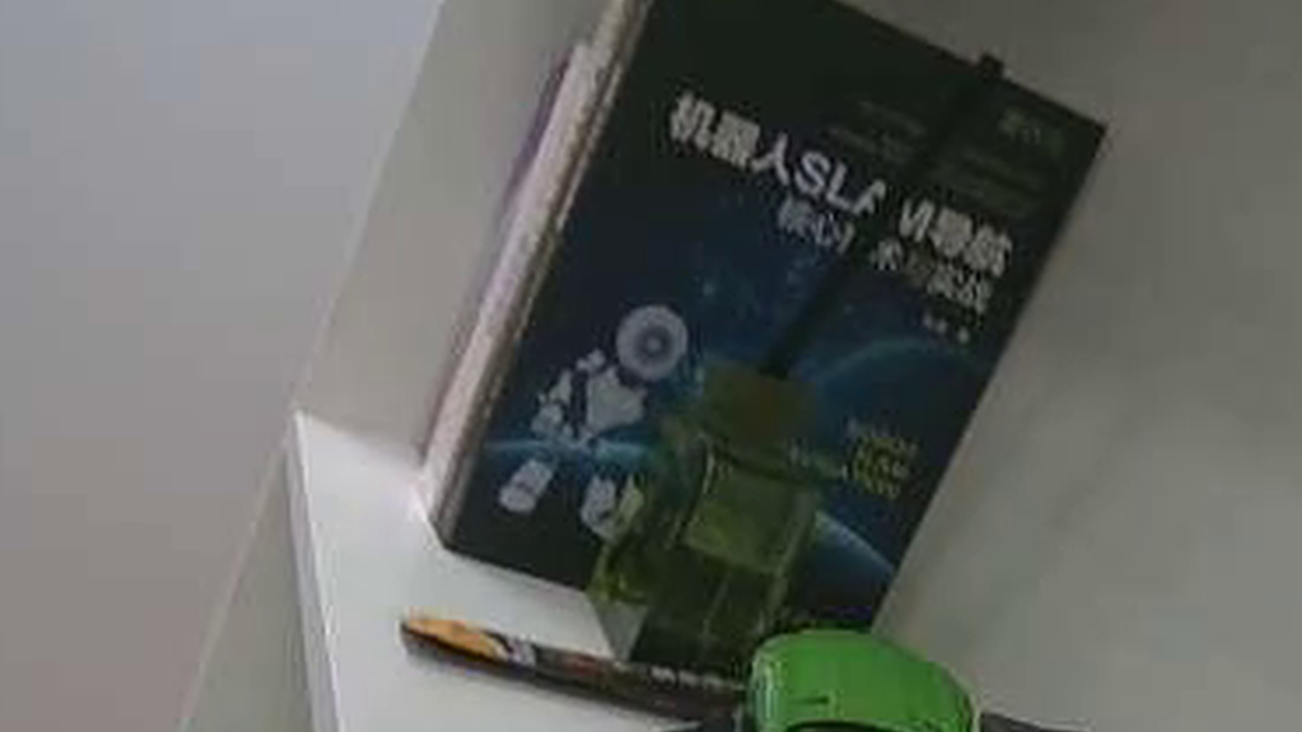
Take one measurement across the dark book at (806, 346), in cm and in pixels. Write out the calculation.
Actual size ≈ 18.5 cm
Edges: (560, 235), (969, 419)
Apparent size = √((969 − 560)² + (419 − 235)²) = 448 px
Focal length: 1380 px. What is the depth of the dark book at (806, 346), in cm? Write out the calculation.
Depth = focal length × actual size ÷ apparent size = 1380 × 18.5 ÷ 448 = 57.0 cm
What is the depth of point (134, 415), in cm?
213.1
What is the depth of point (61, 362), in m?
2.125
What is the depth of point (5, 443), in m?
2.150
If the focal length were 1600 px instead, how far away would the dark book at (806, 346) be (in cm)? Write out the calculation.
Depth = focal length × actual size ÷ apparent size = 1600 × 18.5 ÷ 448 = 66.1 cm
